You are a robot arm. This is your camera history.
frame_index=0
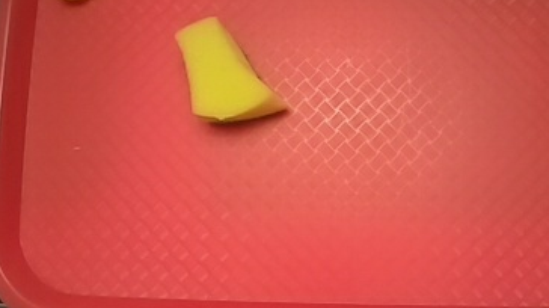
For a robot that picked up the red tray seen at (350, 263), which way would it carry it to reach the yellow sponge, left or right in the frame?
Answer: left
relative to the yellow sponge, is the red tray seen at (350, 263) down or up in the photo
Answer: down
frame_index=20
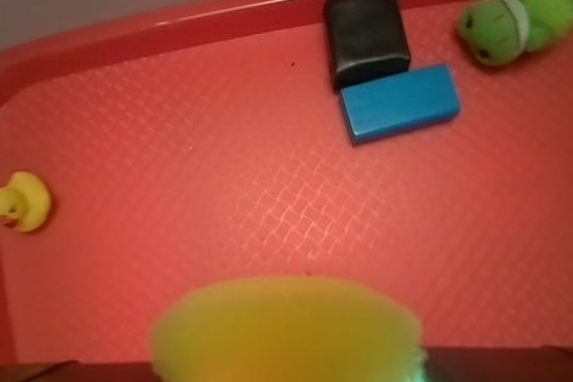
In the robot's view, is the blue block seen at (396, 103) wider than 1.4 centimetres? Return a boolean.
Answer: true
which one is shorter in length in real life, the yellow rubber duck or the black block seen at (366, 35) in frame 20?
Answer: yellow rubber duck
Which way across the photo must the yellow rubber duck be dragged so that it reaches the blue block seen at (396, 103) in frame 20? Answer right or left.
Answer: right
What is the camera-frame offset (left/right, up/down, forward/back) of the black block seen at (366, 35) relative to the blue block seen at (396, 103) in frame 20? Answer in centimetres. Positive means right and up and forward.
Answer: -1.7, +3.5, -0.5
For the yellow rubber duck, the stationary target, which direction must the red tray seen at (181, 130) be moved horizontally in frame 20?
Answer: left
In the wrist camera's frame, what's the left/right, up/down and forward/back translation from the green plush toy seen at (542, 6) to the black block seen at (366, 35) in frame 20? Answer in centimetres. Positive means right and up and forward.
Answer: -9.3, -1.4, +1.3
